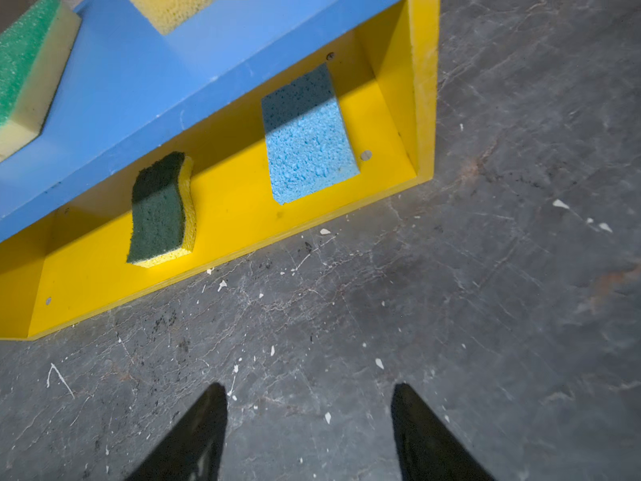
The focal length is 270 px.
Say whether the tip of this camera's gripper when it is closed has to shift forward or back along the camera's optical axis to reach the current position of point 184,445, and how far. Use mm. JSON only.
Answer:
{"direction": "back", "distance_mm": 30}

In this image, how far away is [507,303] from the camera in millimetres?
173

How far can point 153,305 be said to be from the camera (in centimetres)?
28.0

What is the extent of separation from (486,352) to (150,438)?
0.277m

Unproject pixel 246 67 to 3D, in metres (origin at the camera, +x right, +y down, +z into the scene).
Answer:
(-0.031, -0.067, 0.111)

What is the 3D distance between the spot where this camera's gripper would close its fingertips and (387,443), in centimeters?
11.3

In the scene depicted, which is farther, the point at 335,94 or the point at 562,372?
the point at 335,94

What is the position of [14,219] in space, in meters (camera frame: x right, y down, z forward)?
(-0.175, -0.011, 0.148)

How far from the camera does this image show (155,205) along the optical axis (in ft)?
0.899

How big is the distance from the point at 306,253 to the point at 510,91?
0.201 meters

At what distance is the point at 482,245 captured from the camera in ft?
0.618

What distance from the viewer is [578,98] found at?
0.643 feet

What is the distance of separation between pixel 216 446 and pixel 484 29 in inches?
13.09

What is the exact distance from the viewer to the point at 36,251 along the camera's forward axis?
0.355m

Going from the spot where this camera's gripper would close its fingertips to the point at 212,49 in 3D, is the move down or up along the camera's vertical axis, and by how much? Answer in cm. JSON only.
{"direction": "up", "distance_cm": 13.1}

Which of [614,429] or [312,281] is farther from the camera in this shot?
[312,281]

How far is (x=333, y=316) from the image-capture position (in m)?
0.209

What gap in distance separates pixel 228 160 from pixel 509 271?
0.881ft

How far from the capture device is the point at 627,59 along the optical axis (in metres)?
0.192

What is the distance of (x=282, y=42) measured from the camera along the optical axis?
106 millimetres

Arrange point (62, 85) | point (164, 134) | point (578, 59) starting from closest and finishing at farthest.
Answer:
point (164, 134)
point (62, 85)
point (578, 59)

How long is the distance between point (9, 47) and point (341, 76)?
0.258 meters

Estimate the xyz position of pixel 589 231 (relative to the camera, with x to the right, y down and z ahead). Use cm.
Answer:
(16.4, -0.5, 17.0)

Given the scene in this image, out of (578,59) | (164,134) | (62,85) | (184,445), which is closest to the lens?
(184,445)

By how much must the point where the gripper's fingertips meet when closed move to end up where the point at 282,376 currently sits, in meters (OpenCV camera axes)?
(-0.027, 0.048, 0.113)

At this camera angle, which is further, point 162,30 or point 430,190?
point 430,190

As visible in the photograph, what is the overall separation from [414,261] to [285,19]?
0.158 metres
